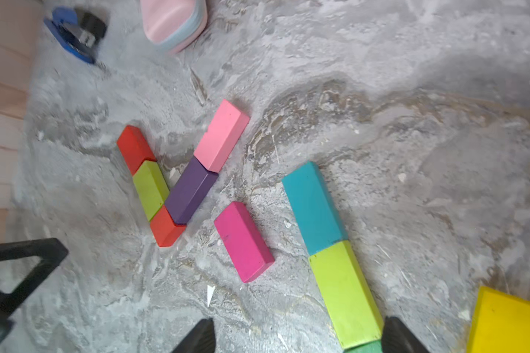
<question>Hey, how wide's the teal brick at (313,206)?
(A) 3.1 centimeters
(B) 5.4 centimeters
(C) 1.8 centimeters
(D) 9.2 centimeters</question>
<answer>(A)</answer>
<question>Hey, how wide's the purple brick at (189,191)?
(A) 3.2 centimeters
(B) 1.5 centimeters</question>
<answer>(A)</answer>
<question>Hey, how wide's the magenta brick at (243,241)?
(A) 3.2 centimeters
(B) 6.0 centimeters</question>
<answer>(A)</answer>
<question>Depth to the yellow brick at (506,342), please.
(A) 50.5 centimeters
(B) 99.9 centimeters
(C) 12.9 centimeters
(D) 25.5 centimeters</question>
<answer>(C)</answer>
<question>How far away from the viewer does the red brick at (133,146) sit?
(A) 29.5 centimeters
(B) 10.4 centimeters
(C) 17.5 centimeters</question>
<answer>(A)</answer>
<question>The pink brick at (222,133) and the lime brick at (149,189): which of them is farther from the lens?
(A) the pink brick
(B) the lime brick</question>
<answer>(B)</answer>
